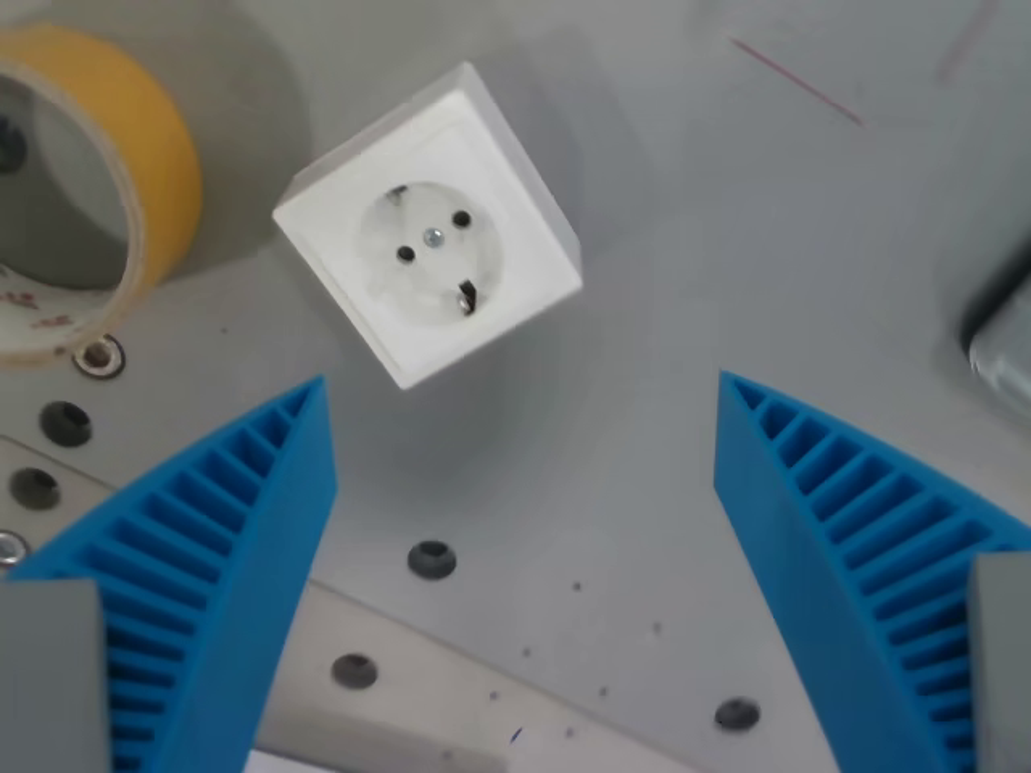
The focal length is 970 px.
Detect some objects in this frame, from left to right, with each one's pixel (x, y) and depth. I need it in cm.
- yellow tape roll: [145, 145]; 26.3 cm
- white power socket: [432, 227]; 27.5 cm

